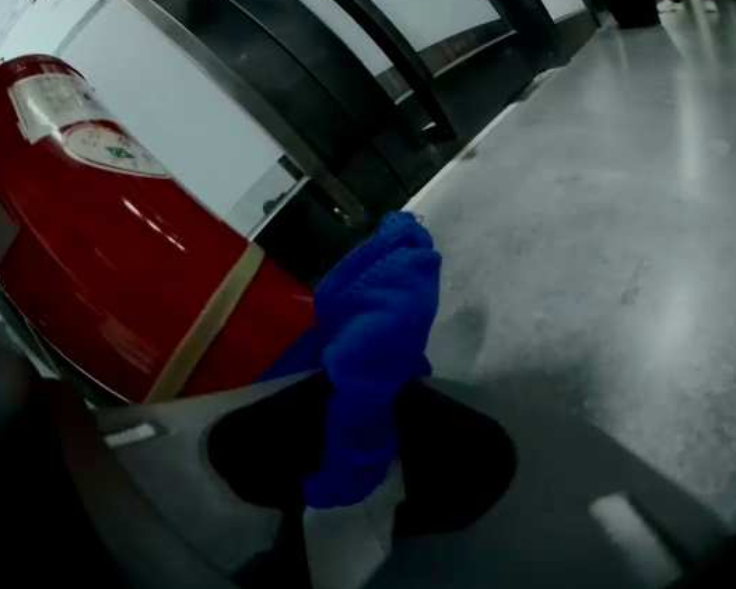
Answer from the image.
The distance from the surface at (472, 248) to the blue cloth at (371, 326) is 18.8 centimetres.
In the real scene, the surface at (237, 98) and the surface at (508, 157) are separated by 40.9 centimetres, point to point.
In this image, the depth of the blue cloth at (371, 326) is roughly 8.8 centimetres.
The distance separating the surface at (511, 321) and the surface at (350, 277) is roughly 13.5 centimetres.
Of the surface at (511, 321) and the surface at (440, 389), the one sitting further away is the surface at (511, 321).
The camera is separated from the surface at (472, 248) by 22.1 centimetres.
